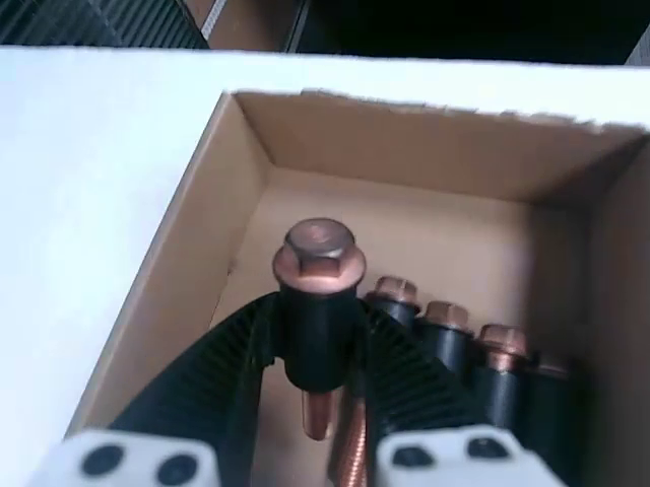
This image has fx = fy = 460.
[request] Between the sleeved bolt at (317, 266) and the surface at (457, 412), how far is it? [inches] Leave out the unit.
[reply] 1.8
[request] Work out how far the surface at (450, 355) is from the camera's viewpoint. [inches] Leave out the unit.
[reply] 6.2
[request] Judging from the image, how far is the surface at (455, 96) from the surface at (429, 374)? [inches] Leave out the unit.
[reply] 6.8
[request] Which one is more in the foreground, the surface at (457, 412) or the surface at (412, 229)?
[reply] surface at (457, 412)
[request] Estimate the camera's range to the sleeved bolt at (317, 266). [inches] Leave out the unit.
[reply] 4.4
